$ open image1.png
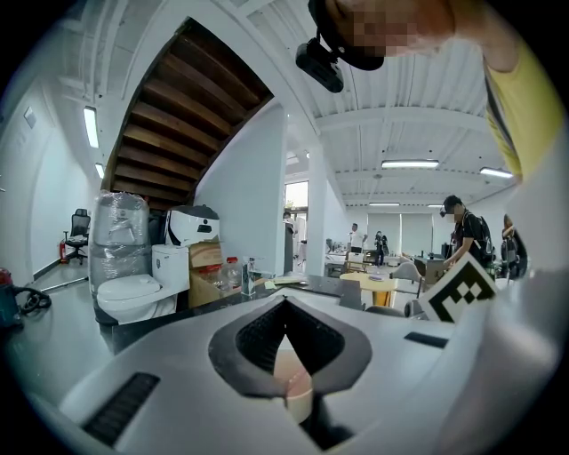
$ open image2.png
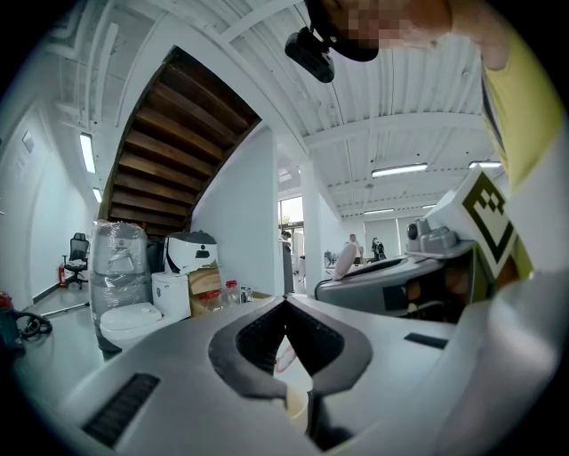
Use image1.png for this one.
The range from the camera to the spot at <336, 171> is 331 cm.
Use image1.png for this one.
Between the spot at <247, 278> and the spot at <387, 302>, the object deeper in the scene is the spot at <387, 302>.
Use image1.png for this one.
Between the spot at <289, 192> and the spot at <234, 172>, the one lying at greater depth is the spot at <289, 192>.
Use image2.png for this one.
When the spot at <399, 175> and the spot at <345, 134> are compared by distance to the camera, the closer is the spot at <345, 134>.
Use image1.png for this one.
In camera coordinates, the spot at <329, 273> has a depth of 288 cm.
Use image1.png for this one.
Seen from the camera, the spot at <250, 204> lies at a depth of 139 cm.
